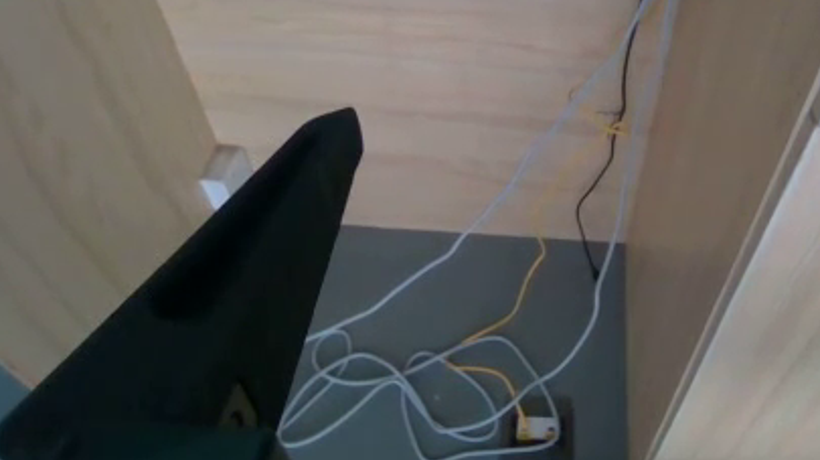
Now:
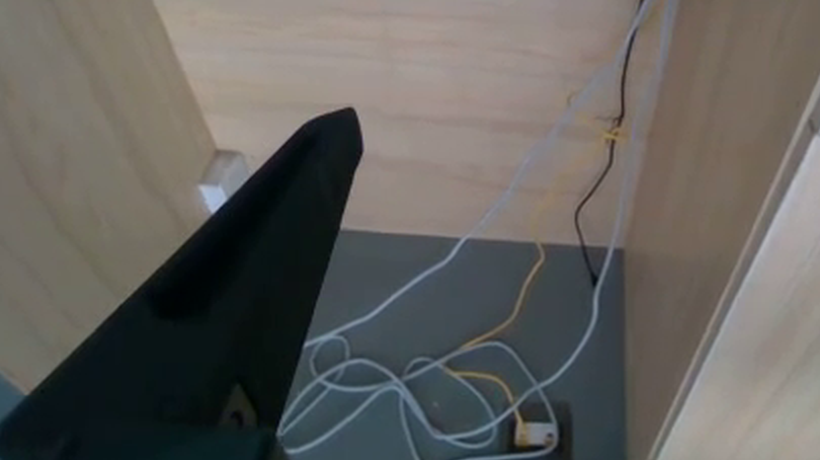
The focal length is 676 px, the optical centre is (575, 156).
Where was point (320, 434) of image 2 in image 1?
[322, 428]
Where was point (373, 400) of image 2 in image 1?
[375, 394]
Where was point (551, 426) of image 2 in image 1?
[553, 420]
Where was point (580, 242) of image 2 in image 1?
[581, 236]
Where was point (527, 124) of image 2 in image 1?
[528, 119]
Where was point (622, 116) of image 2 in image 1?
[623, 111]
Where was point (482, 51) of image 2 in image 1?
[483, 46]
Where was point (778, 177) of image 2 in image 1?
[779, 169]
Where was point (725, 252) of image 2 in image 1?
[726, 245]
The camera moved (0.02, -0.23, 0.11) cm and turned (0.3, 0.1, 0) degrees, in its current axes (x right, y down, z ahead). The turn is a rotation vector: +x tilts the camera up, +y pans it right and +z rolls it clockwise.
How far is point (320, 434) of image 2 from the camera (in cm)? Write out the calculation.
Same point in image 1: (322, 428)
Lens distortion: small
With the camera's turn undone = (322, 428) rotated by (-0.3, -0.1, 0) degrees = (320, 432)
Disparity in y = 432 − 434 = -2 px, too small to triangulate
Depth ≈ 109.8 cm
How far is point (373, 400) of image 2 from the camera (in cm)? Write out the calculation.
Same point in image 1: (375, 394)
Lens distortion: small
With the camera's turn undone = (375, 394) rotated by (-0.3, -0.1, 0) degrees = (373, 398)
Disparity in y = 398 − 400 = -2 px, too small to triangulate
Depth ≈ 113.0 cm
